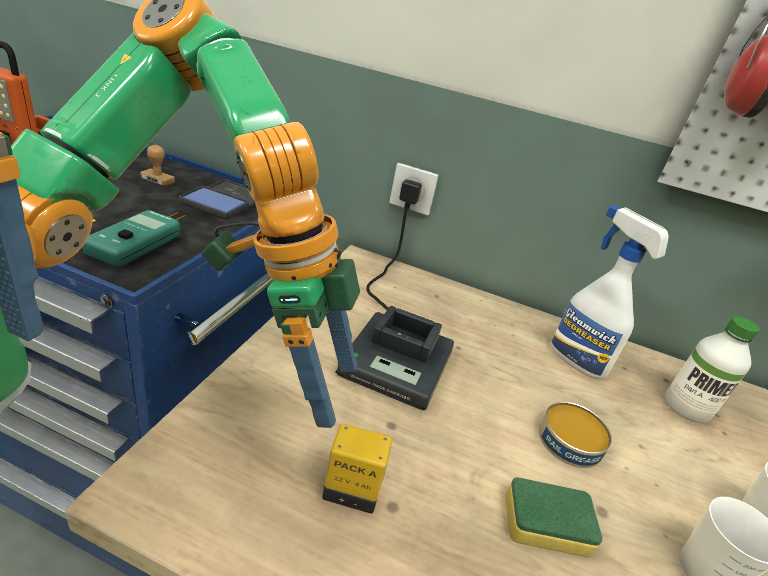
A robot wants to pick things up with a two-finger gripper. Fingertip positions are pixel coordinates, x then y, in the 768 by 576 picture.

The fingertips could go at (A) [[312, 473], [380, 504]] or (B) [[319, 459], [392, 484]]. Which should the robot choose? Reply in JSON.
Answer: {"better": "B", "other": "slips"}

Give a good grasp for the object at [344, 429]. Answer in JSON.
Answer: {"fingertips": [[319, 461], [395, 464]]}

